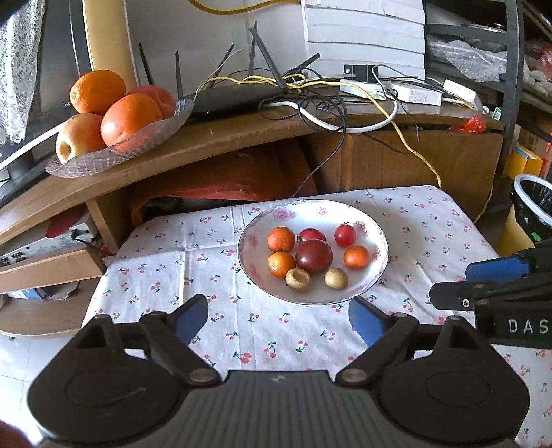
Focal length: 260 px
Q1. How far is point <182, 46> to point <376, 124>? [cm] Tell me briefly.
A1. The segment joining point <182, 46> and point <376, 124> has a length of 52.3 centimeters.

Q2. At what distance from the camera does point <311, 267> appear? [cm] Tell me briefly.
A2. The distance from the camera to point <311, 267> is 27.9 centimeters.

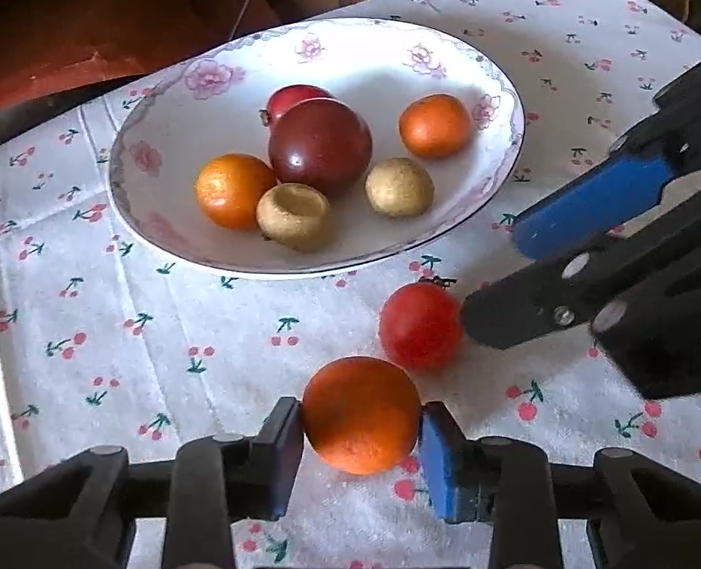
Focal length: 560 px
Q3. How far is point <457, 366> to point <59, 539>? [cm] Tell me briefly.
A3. The segment joining point <457, 366> and point <59, 539> has a length of 14.5 centimeters.

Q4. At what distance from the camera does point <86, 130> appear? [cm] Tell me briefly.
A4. The distance from the camera to point <86, 130> is 29.0 centimeters.

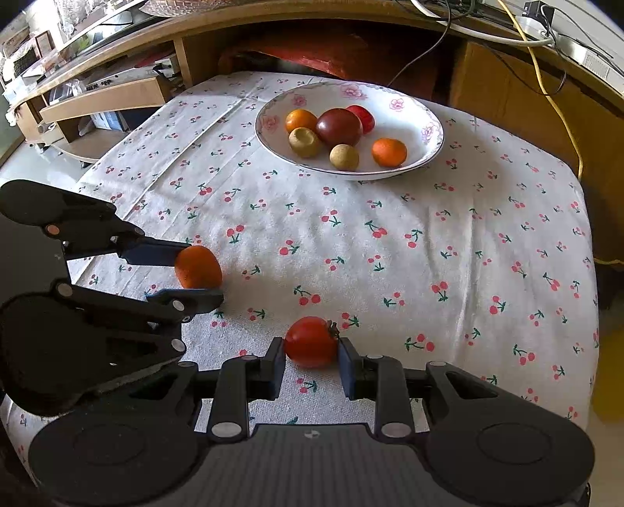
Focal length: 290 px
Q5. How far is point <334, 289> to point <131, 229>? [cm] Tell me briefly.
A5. The segment joining point <334, 289> and point <131, 229> has a length of 13.5 centimeters.

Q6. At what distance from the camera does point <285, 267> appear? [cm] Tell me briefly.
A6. The distance from the camera to point <285, 267> is 20.2 centimeters.

